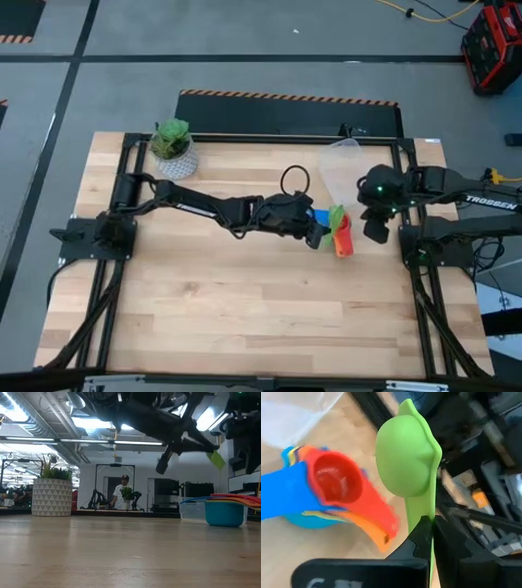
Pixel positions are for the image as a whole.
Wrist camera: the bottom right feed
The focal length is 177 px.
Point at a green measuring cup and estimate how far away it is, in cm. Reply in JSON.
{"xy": [408, 456], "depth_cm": 10.6}
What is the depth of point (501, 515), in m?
0.721
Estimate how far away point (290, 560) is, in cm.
17.8
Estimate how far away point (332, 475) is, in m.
0.201
